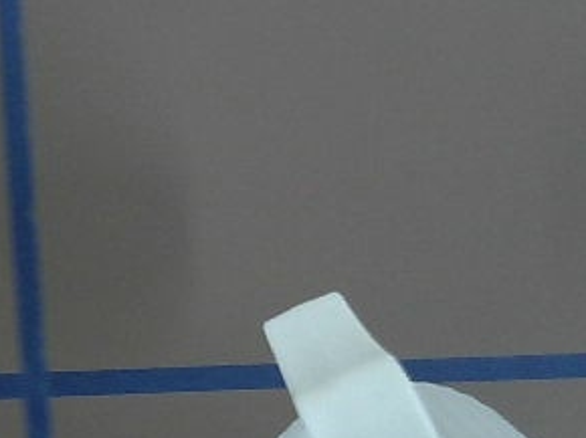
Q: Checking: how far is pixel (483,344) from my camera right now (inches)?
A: 15 in
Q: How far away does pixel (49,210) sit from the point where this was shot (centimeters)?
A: 37 cm
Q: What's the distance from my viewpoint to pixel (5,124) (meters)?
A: 0.36 m
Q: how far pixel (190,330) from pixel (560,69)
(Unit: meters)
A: 0.19 m
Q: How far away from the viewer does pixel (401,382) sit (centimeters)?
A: 17 cm
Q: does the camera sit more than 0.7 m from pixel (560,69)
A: No
